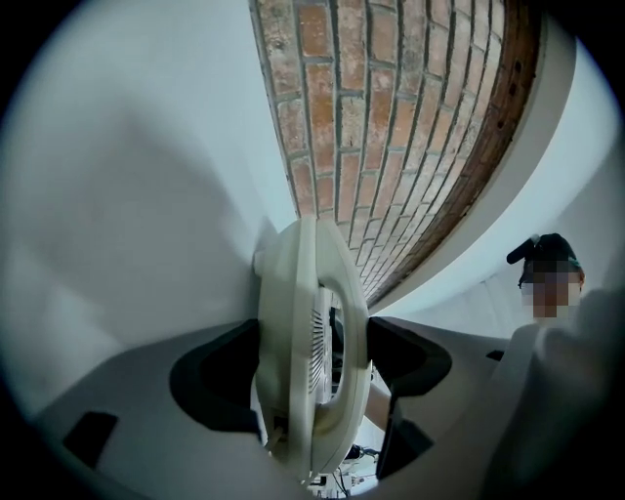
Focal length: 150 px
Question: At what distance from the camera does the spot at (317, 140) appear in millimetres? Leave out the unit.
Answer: 264

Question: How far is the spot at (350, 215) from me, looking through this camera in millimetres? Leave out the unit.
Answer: 456

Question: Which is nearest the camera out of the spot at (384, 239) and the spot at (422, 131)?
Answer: spot at (422, 131)

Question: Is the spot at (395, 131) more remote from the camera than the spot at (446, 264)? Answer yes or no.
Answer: no

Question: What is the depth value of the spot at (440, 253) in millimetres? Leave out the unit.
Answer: 589

